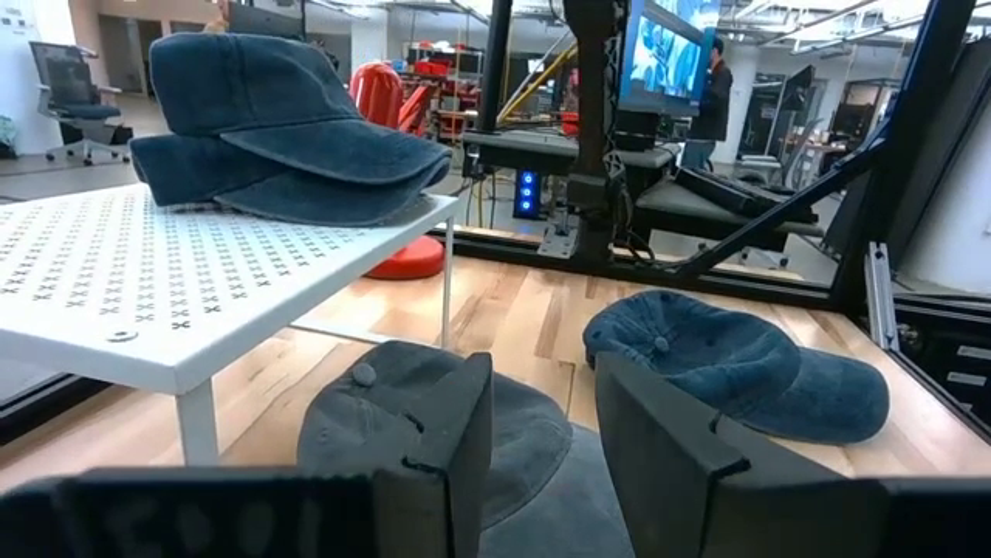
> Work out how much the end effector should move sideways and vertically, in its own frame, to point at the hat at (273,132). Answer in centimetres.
left by 16.0 centimetres, then up by 3.7 centimetres
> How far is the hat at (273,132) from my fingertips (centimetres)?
29.6 centimetres
